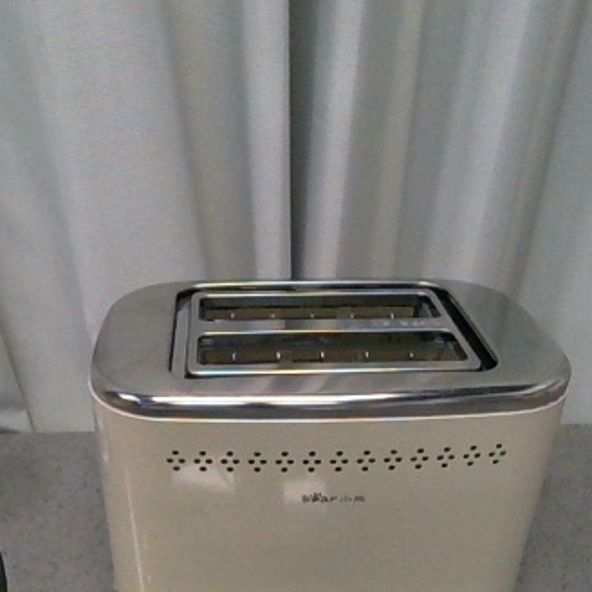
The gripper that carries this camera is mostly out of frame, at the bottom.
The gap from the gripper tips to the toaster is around 25.0 cm.
